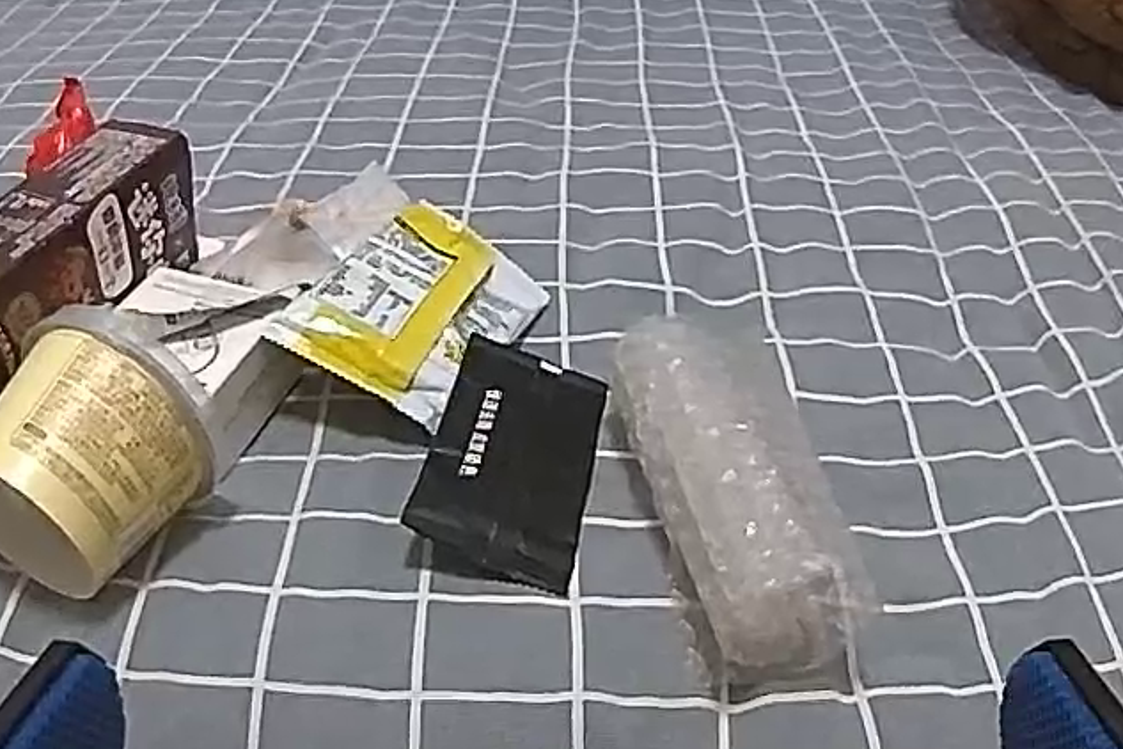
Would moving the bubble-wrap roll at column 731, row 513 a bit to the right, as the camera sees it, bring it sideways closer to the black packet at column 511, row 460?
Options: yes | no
no
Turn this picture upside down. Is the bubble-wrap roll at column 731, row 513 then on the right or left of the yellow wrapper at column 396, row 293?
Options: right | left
left
